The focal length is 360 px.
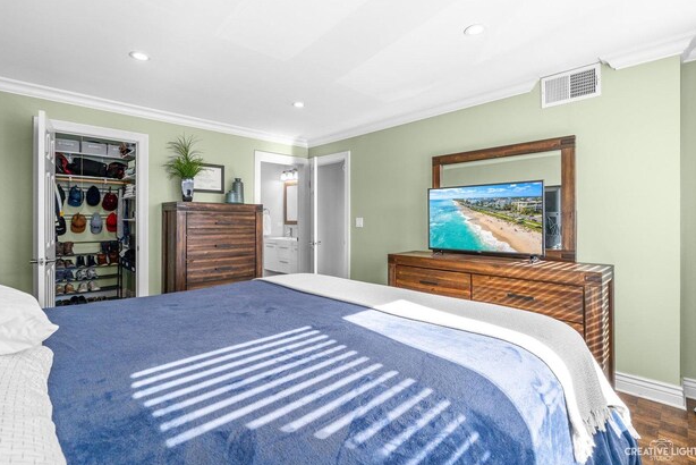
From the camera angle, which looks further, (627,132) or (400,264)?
(400,264)

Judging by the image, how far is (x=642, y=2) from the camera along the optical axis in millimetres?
2032

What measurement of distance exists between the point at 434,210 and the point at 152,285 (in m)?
3.18

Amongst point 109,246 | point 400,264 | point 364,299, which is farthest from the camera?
point 109,246

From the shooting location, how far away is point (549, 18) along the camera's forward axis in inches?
85.5

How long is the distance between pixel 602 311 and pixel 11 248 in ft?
15.8

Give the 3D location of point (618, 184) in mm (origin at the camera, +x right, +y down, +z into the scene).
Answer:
(2004, -357, 2658)

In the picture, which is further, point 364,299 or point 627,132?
point 627,132

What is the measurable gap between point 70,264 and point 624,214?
6096 millimetres

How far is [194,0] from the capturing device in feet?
6.58

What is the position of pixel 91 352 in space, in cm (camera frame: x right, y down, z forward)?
(-83, 39, 117)

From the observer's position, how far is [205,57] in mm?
2668

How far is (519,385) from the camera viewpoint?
0.96 meters

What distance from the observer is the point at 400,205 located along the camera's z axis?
4120mm

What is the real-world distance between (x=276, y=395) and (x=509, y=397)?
579 mm

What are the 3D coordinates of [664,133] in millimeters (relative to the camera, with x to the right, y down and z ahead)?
(2179, -683, 2465)

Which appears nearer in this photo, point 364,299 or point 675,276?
point 364,299

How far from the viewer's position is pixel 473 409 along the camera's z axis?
83cm

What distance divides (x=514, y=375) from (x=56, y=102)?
4.34 metres

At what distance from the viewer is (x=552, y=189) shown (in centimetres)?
292

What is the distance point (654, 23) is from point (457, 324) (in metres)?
2.39

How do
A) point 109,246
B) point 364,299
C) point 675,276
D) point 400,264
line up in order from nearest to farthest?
point 364,299
point 675,276
point 400,264
point 109,246

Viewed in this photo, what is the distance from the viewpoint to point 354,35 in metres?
2.36
